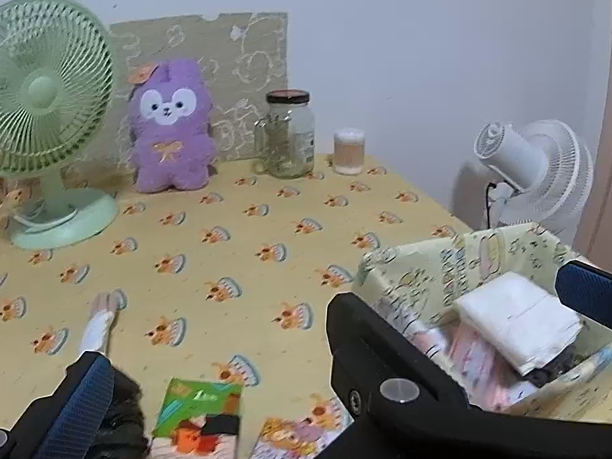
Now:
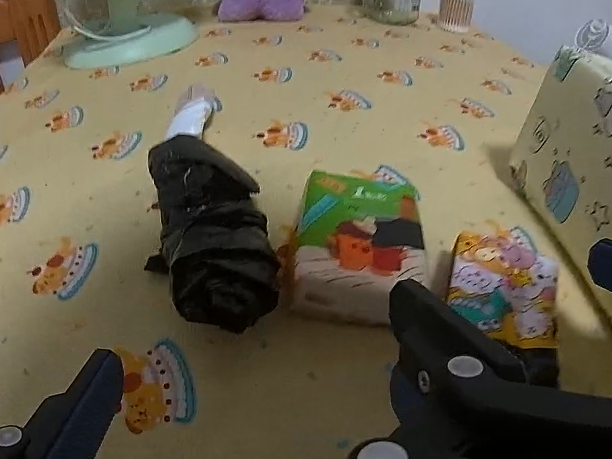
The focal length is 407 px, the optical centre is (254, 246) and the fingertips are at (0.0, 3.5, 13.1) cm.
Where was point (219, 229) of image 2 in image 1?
[105, 430]
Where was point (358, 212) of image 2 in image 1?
[195, 411]
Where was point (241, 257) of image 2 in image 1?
[117, 447]
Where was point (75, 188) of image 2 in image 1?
[24, 378]
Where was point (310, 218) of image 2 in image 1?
[162, 418]
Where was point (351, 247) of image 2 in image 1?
[185, 437]
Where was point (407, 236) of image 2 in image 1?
[226, 426]
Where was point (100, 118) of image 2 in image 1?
[38, 312]
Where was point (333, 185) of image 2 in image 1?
[183, 390]
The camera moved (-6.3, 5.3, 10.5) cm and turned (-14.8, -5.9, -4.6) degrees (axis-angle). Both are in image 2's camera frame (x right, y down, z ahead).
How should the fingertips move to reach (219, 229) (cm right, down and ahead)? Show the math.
Match in image 1: (105, 430)
Lens distortion: too large to triangulate
Estimated depth ≈ 15.4 cm
Right of the camera = (x - centre x) × depth / focal length = (219 - 254) × 15.4 / 407 = -1.3 cm
Down from the camera = (y - centre y) × depth / focal length = (229 - 246) × 15.4 / 407 = -0.6 cm
From the fingertips = (right, down, depth) - fingertips = (-1.3, -0.6, 15.4) - (0.0, 3.5, 13.1) = (-1.3, -4.1, 2.3) cm
Between the fingers? no
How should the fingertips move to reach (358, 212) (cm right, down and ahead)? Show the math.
Match in image 1: (195, 411)
Lens distortion: too large to triangulate
Estimated depth ≈ 17.1 cm
Right of the camera = (x - centre x) × depth / focal length = (358 - 254) × 17.1 / 407 = 4.4 cm
Down from the camera = (y - centre y) × depth / focal length = (212 - 246) × 17.1 / 407 = -1.4 cm
From the fingertips = (right, down, depth) - fingertips = (4.4, -1.4, 17.1) - (0.0, 3.5, 13.1) = (4.4, -4.9, 4.0) cm
Between the fingers? no
